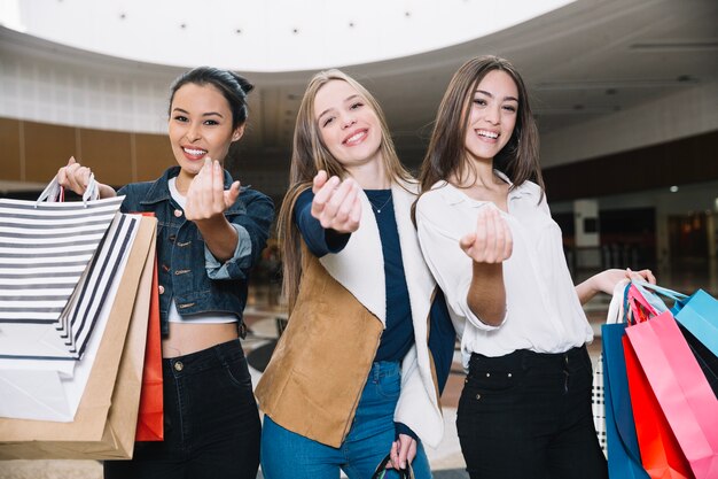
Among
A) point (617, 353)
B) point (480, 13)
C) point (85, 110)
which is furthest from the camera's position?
point (85, 110)

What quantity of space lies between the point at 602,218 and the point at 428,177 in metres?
27.6

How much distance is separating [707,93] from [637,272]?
13672mm

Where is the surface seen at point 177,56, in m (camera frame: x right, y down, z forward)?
(-3.39, -3.40, 10.63)

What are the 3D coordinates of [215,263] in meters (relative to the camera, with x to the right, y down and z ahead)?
(-0.32, 0.05, 1.27)

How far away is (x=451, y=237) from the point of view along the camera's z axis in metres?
1.27

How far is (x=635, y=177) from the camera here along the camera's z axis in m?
15.0

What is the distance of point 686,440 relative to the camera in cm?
106

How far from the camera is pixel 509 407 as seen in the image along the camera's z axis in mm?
1229

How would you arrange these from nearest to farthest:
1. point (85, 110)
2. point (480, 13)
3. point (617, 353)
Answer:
1. point (617, 353)
2. point (480, 13)
3. point (85, 110)

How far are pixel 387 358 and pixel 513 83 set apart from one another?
75 cm

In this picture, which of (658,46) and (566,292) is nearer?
(566,292)

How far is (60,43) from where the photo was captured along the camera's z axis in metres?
9.50

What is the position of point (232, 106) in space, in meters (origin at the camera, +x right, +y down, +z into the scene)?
(-0.33, -0.35, 1.48)

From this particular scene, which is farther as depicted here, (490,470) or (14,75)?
(14,75)

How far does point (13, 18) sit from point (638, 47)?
34.2 feet

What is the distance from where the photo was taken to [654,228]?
2459 cm

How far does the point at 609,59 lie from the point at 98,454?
11.6m

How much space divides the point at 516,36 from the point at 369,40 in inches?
106

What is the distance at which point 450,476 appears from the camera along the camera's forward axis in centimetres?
290

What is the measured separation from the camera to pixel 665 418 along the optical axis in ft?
3.65

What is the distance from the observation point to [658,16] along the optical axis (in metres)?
8.91

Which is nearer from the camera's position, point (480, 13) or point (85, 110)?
point (480, 13)
